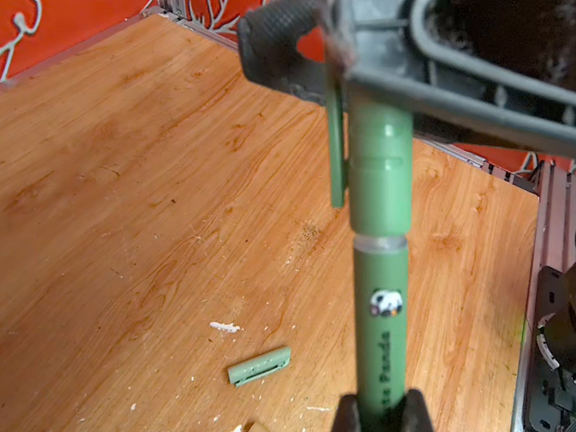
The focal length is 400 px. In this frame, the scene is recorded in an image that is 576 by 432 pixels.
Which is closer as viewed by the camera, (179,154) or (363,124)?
(363,124)

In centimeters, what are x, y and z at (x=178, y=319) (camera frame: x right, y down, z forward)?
(-10.0, 9.2, 43.4)

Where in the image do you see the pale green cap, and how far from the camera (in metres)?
(259, 366), 0.400 metres

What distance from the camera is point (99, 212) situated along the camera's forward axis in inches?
19.68

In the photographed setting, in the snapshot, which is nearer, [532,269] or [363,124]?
[363,124]

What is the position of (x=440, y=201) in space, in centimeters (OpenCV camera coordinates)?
(21.4, -1.9, 54.0)

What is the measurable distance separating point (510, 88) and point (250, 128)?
54.8cm

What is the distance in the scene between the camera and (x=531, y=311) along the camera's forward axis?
0.45 m

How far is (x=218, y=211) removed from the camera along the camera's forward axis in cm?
51.0

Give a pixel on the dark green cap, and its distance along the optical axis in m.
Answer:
[380,149], 0.072 m

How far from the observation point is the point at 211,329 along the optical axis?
1.407 feet

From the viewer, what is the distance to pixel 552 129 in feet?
0.22

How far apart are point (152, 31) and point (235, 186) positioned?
1.128 ft

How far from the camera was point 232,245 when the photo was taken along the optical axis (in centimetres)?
48.4

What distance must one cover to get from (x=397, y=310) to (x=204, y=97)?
0.59m

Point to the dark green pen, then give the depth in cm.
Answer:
(381, 323), 8.2 cm

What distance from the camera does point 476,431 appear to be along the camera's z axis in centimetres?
37.8

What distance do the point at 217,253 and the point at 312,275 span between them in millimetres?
107

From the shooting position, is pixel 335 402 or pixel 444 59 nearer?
pixel 444 59

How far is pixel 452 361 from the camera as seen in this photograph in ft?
1.36
